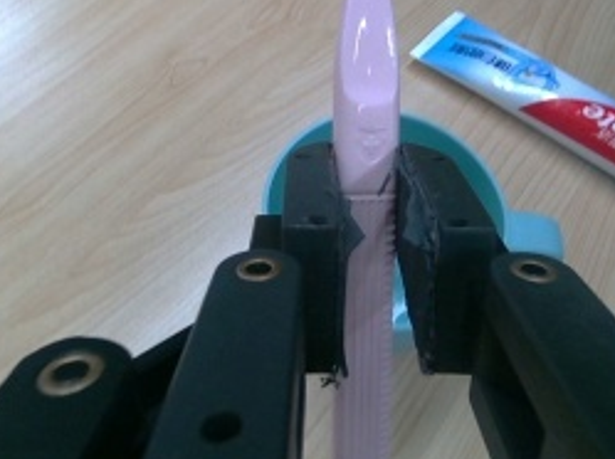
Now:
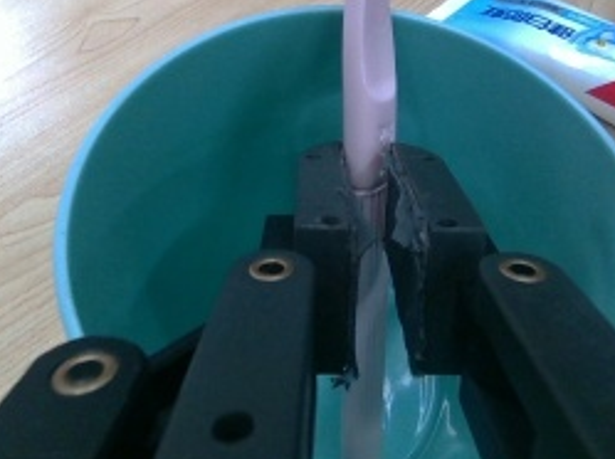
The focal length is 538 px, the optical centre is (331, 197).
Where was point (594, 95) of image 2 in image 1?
[524, 111]
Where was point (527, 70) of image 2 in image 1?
[458, 142]
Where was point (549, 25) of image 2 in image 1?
[494, 60]
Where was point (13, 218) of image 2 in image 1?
[151, 206]
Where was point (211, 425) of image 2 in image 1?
on the gripper
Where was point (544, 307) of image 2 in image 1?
on the gripper
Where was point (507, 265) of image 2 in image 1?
on the gripper
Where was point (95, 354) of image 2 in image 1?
on the gripper
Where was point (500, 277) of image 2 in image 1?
on the gripper
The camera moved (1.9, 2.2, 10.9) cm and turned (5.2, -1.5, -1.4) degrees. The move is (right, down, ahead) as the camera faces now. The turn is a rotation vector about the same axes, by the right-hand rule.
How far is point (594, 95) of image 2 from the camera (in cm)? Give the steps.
In image 1: (524, 111)
Lens distortion: small
Without the rotation = (524, 111) rotated by (-5.2, 1.5, 1.4) degrees = (540, 165)
Parallax in y = 165 - 95 = 70 px
Pixels from centre = 165 - 197 = -32 px
Depth = (focal length · move down - pixels from centre · move ahead) / parallax = (538 · 2.2 - (-32) · 10.9) / 70 = (1183.6 - (-348.8)) / 70 = 1532.4 / 70 = 21.9 cm
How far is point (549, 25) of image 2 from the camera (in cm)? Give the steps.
In image 1: (494, 60)
Lens distortion: small
Without the rotation = (494, 60) rotated by (-5.2, 1.5, 1.4) degrees = (509, 114)
Parallax in y = 114 - 25 = 89 px
Pixels from centre = 114 - 197 = -83 px
Depth = (focal length · move down - pixels from centre · move ahead) / parallax = (538 · 2.2 - (-83) · 10.9) / 89 = (1183.6 - (-904.7)) / 89 = 2088.3 / 89 = 23.5 cm
